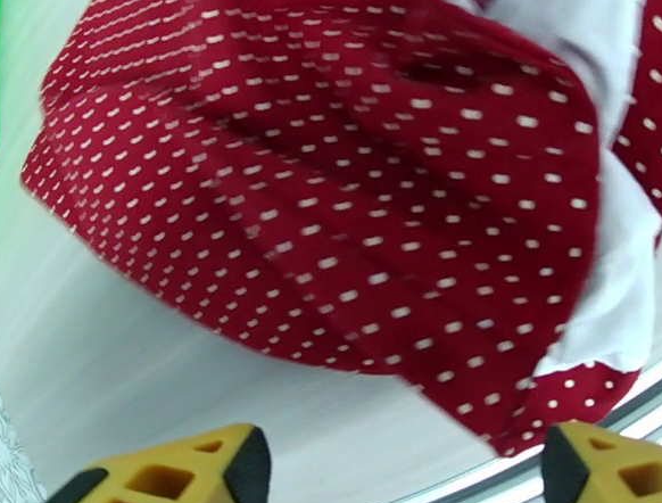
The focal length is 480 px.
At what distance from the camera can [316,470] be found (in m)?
0.230

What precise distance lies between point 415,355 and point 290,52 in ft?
0.446

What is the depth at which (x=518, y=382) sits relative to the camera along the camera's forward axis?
0.147 m

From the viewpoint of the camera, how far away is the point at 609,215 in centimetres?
14.0

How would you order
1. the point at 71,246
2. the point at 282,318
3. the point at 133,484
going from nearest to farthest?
the point at 133,484, the point at 282,318, the point at 71,246

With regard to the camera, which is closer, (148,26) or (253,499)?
(253,499)

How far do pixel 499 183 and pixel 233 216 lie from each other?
4.77 inches

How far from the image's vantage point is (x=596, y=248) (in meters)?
0.144

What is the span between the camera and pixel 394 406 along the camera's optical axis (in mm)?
214

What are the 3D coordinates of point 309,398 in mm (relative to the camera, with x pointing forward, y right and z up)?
(229, -11, -73)

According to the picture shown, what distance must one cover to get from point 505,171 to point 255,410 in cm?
17.3

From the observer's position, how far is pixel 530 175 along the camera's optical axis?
0.492 ft

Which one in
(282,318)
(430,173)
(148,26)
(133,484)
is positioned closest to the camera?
(133,484)

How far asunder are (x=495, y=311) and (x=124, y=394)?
0.782 ft

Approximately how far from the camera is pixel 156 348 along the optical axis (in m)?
0.263

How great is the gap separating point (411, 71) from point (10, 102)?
355mm

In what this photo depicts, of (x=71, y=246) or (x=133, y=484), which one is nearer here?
(x=133, y=484)

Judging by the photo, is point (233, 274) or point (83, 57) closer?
point (233, 274)

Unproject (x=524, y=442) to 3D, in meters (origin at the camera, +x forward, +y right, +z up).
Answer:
(0.157, 0.070, -0.072)

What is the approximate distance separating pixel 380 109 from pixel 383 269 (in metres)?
0.058

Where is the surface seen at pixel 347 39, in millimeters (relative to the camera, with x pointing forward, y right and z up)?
(180, 5, 85)

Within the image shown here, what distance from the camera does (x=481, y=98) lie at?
0.150m

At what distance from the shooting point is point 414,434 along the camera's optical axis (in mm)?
211
